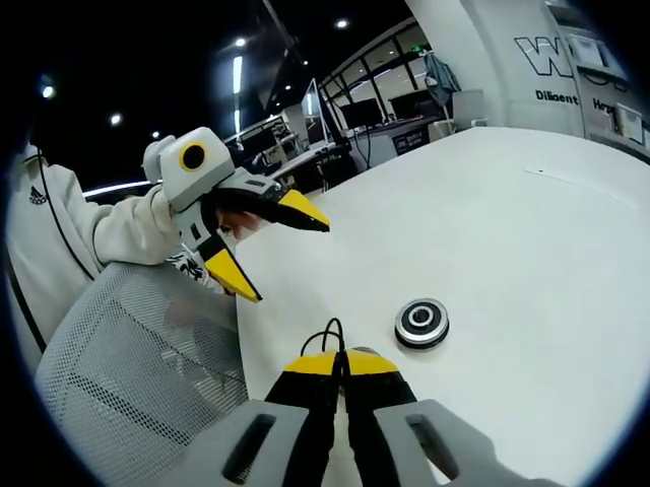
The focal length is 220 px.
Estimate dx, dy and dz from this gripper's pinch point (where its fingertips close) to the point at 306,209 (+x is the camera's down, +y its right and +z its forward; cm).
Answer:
(-9.3, -2.6, 4.0)

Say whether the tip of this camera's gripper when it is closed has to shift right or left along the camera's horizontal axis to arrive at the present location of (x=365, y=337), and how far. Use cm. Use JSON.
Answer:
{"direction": "right", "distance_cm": 2.3}

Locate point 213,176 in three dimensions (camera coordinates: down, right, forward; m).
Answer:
(-0.072, -0.119, 0.180)

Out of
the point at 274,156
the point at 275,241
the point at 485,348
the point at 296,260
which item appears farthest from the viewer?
the point at 274,156

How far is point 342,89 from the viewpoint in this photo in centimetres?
370.1

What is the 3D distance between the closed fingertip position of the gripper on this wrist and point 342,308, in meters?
0.091

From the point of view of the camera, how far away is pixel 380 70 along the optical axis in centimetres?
281.4

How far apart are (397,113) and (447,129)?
49.40 inches

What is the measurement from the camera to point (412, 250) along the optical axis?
0.812 ft

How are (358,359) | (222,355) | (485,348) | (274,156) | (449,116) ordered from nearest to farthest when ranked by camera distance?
(358,359), (485,348), (222,355), (449,116), (274,156)

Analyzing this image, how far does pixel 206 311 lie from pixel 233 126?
5096mm

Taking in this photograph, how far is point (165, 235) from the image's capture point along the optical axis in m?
0.223

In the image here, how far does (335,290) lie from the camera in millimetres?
245

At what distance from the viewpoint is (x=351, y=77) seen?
11.115 feet

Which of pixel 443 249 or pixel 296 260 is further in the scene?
pixel 296 260

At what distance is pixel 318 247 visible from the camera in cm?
35.1

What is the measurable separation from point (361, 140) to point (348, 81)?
2.655 m

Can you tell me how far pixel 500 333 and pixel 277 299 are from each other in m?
0.255

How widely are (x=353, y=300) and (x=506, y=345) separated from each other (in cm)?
15.5

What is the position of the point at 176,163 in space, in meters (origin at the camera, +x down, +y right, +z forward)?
(-0.076, -0.140, 0.142)

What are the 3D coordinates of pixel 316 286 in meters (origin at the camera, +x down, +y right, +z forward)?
(0.047, -0.022, 0.266)

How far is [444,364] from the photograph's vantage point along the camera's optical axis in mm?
124

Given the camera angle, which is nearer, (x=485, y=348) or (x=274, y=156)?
(x=485, y=348)

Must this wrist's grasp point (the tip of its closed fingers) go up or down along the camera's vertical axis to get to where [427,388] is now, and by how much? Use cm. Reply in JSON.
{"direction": "down", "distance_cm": 3.5}

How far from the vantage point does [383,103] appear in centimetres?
327.6

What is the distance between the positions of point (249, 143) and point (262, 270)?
3732 mm

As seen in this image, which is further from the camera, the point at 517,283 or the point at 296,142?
the point at 296,142
